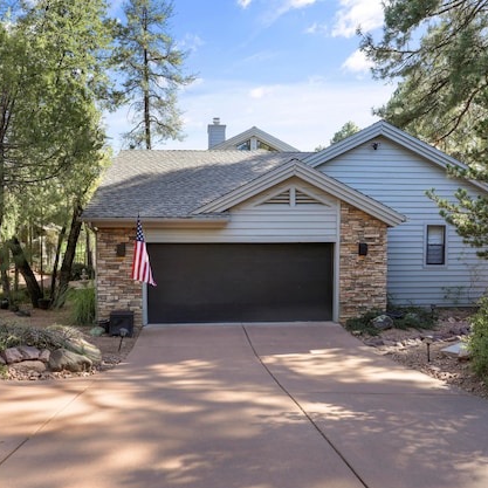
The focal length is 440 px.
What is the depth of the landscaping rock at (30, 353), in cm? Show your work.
Endpoints: (18, 350), (40, 350)
Actual size ≈ 32.4 cm
Size in pixels = 40 - 18 = 22 px
Distance from the camera = focal length × actual size / size in pixels = 440 × 32.4 / 22 = 648.0 cm
